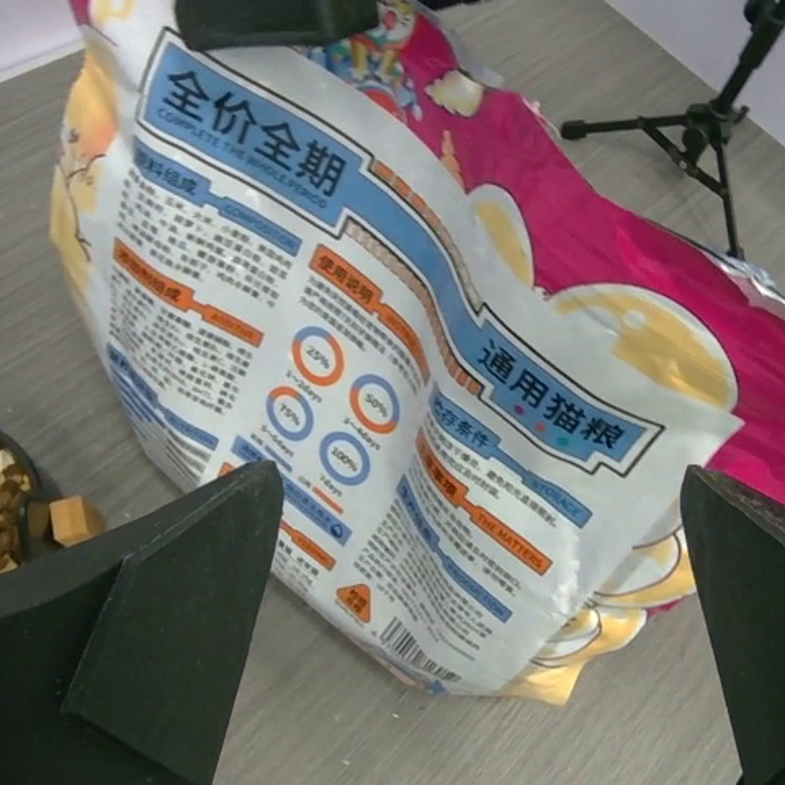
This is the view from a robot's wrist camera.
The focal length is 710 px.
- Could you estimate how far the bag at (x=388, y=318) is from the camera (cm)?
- around 25.0 cm
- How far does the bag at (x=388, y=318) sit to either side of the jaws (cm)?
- 3.3 cm left
